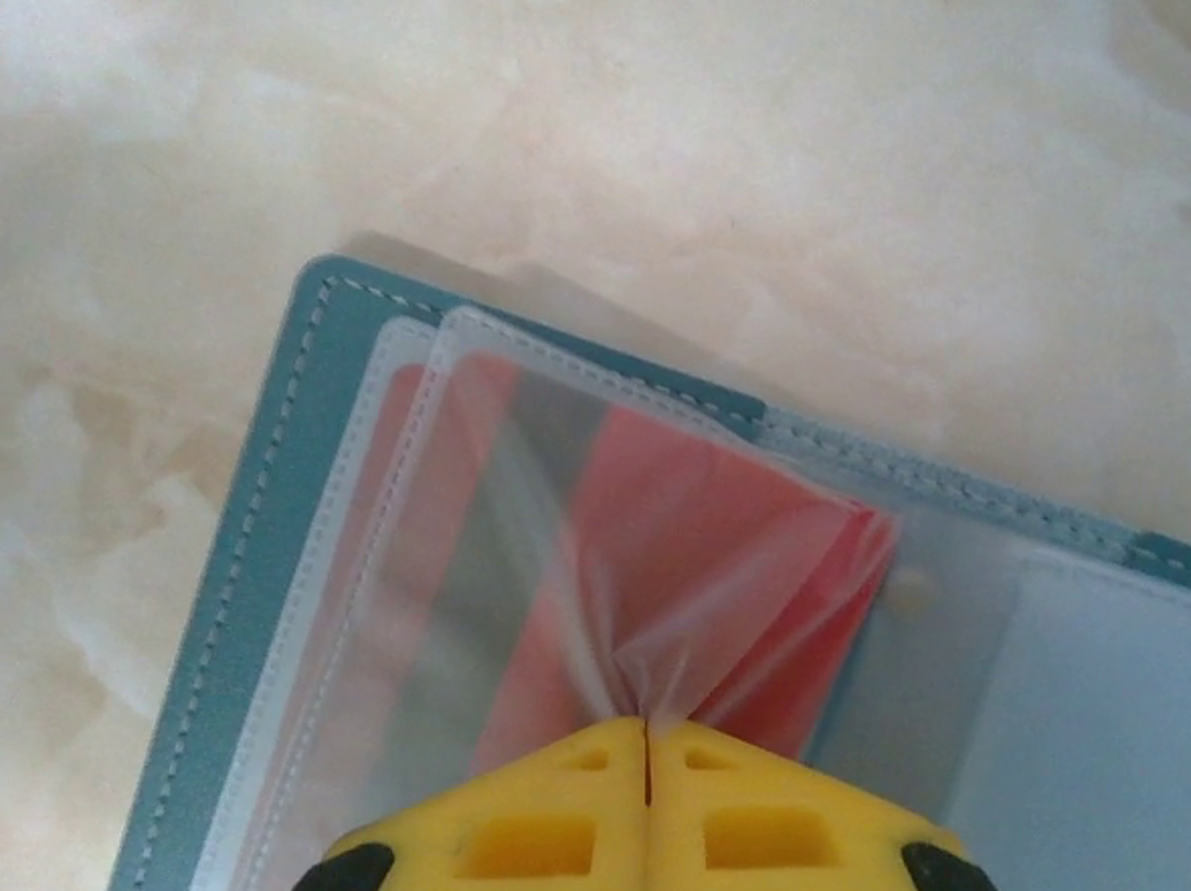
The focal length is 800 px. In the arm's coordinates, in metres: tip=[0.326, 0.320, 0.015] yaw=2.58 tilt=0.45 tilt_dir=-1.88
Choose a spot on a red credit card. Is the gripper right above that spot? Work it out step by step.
Red credit card: at (698, 514)
Where the gripper would land: (648, 742)
Error right in the picture ≈ 0.006 m
Error up in the picture ≈ 0.028 m
Picture right, in the arm's axes = (cos(yaw), sin(yaw)) = (cos(2.58), sin(2.58)) = (-0.846, 0.533)
Picture up, in the arm's axes = (-sin(yaw), cos(yaw)) = (-0.533, -0.846)
Move = error right × picture right + error up × picture up = 0.006 × (-0.846, 0.533) + 0.028 × (-0.533, -0.846) = (-0.020, -0.020) m
Goal = tip + move = (0.326, 0.320) + (-0.020, -0.020) = (0.306, 0.300) m
Length of the move = √((-0.020)² + (-0.020)²) = 0.028 m
Lined up (within 0.02 m)? 0.028 ≥ 0.02, so no
